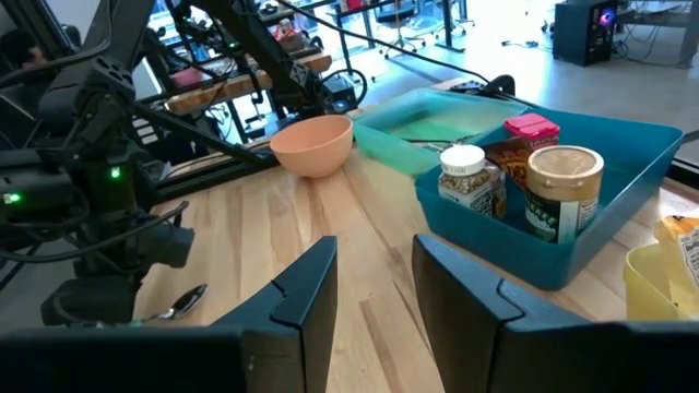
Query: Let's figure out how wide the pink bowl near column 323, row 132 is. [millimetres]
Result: 131
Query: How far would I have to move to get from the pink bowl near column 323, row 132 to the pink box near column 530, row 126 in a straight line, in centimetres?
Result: 36.7
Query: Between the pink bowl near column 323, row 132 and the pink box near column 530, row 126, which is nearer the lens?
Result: pink box
